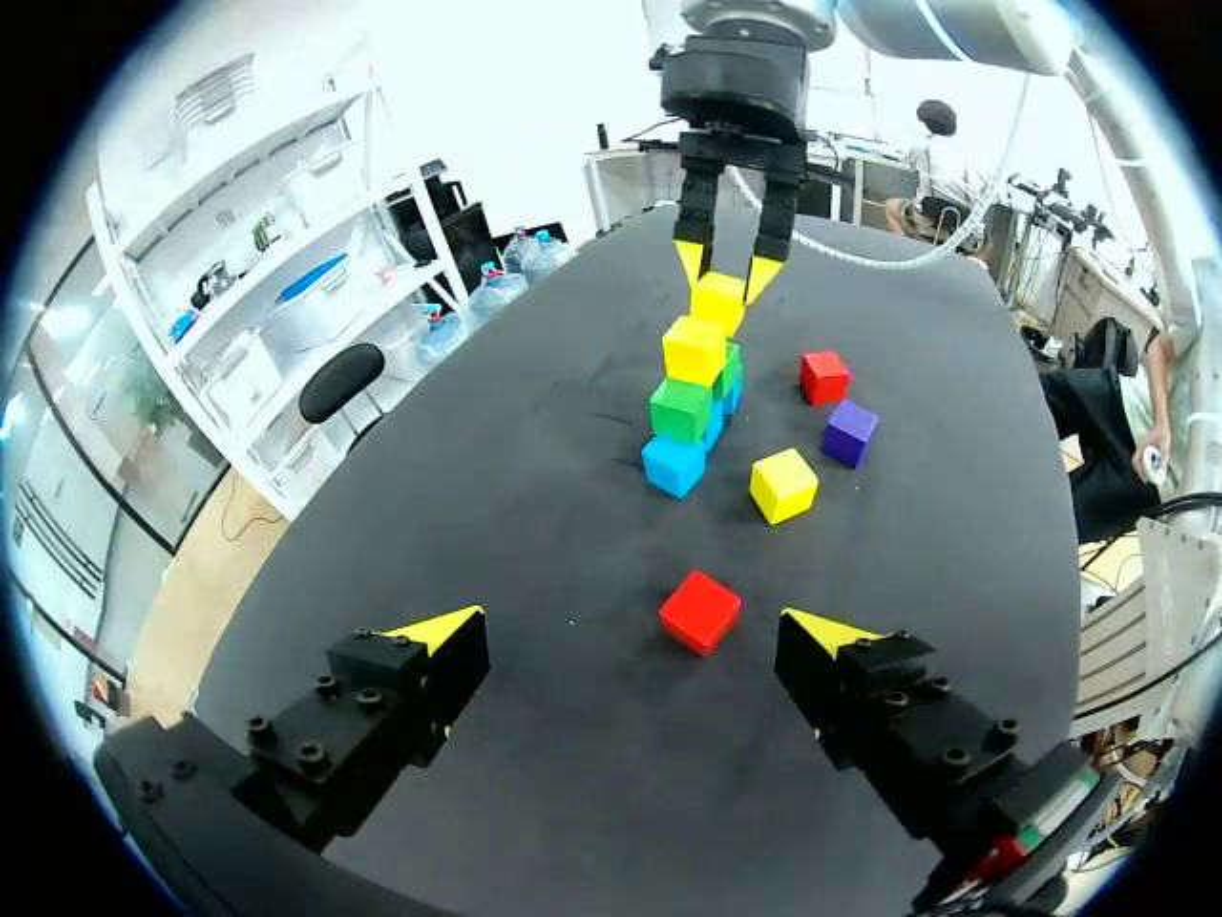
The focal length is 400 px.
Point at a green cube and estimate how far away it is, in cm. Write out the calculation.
Pixel: (680, 409)
Endpoints: (650, 405), (708, 418)
Size in the image = sqrt((708 - 650)**2 + (418 - 405)**2) = 59 px
Actual size ~ 3.6 cm
Depth = focal length * actual size / size in the image = 400 * 3.6 / 59 = 24.4 cm
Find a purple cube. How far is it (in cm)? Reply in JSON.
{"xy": [850, 428], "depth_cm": 24.1}
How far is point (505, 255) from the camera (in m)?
1.811
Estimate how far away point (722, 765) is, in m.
0.158
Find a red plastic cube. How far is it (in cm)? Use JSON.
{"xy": [701, 610], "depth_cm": 18.7}
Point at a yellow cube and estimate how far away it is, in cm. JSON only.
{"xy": [783, 478], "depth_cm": 22.7}
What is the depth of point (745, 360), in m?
0.349
